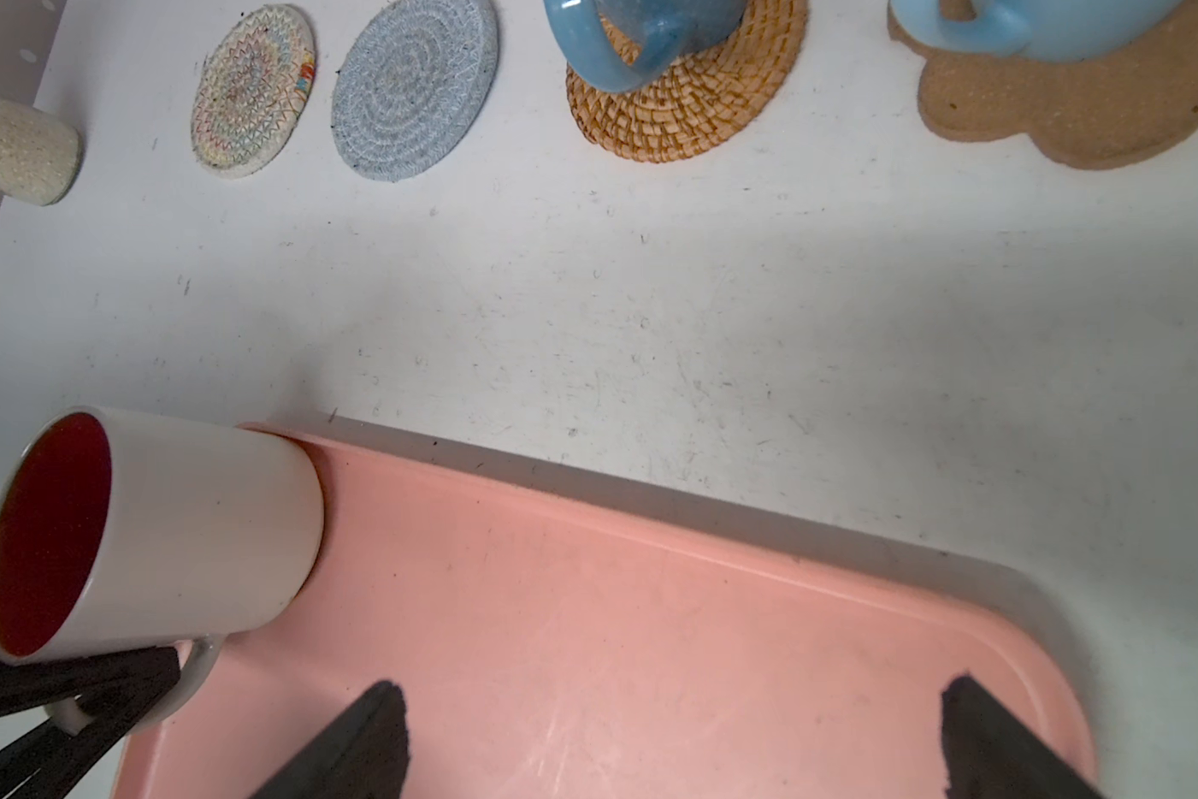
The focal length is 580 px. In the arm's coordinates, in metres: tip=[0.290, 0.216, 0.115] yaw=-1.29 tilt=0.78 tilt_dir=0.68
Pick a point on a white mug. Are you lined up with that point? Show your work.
White mug: at (195, 529)
Spot straight below the gripper: (786, 625)
Gap right in the image ≈ -0.214 m
Gap up in the image ≈ 0.026 m
Image right, in the arm's axes = (cos(yaw), sin(yaw)) = (cos(-1.29), sin(-1.29)) = (0.277, -0.961)
Image up, in the arm's axes = (-sin(yaw), cos(yaw)) = (0.961, 0.277)
Move = gap right × image right + gap up × image up = -0.214 × (0.277, -0.961) + 0.026 × (0.961, 0.277) = (-0.034, 0.213) m
Target = tip + move = (0.290, 0.216) + (-0.034, 0.213) = (0.256, 0.429) m
Distance to move = √((-0.034)² + 0.213²) = 0.216 m
Lined up (within 0.02 m)? 0.216 ≥ 0.02, so no
